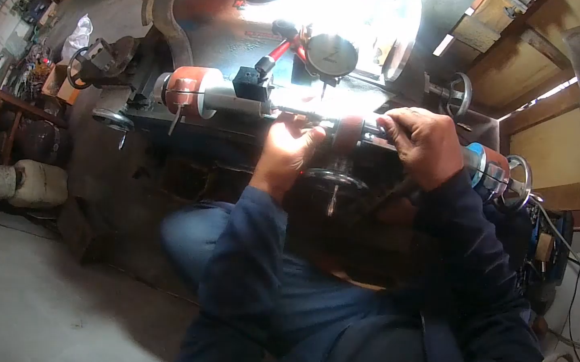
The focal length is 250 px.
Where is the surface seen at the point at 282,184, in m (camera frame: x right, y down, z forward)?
(-0.011, 0.005, 0.359)

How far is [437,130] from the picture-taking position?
0.23 metres

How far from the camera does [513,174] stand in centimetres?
30.3

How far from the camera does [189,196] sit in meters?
0.87

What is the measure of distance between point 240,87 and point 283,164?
119 mm

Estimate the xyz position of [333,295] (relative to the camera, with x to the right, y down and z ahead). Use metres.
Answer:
(0.084, 0.223, 0.445)

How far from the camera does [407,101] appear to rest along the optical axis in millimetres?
462

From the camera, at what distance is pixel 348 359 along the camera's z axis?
245 mm

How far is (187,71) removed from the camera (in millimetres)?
327

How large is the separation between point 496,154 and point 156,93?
0.55 metres

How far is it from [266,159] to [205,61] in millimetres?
318

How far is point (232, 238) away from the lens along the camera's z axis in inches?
13.12

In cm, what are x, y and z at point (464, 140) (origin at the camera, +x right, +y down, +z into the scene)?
(87.8, -22.7, 102.3)

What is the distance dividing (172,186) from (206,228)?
60.0 centimetres

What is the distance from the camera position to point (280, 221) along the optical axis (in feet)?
1.22

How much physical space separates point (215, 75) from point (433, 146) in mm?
318

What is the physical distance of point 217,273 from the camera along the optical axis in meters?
0.33
